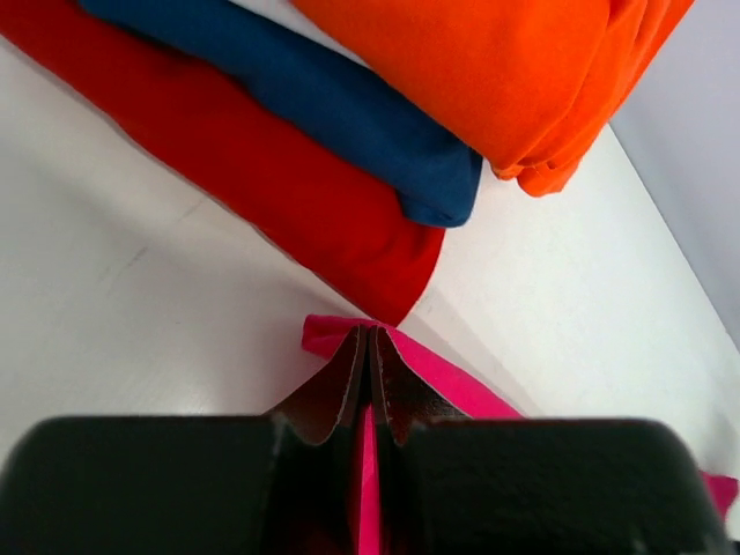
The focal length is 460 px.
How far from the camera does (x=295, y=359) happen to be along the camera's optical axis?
0.695ft

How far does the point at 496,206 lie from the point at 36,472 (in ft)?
0.966

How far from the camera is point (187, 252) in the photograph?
0.607 ft

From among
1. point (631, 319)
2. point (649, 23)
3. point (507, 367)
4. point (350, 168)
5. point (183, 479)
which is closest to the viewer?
point (183, 479)

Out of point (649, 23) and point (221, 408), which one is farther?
point (221, 408)

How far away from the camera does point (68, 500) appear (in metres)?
0.030

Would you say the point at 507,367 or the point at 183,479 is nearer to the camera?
the point at 183,479

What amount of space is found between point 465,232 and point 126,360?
19.6 cm

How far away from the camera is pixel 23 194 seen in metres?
0.154

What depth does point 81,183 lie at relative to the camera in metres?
0.164

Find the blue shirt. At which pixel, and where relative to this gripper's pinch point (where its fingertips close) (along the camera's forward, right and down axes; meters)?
(312, 104), offset (0.002, -0.019, -0.077)

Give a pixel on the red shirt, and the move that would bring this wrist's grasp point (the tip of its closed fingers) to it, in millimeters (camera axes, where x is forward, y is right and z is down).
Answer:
(231,162), offset (15, -50, -62)

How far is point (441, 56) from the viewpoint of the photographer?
0.113 meters

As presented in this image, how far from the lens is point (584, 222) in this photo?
0.359m

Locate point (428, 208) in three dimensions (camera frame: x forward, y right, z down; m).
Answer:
(0.204, 0.025, -0.034)

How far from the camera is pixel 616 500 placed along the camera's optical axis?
3.0cm

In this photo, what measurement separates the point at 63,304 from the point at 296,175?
9.6 cm

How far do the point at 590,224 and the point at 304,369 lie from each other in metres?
0.272

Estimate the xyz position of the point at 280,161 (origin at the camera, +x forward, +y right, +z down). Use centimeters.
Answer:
(17.1, -3.5, -4.7)
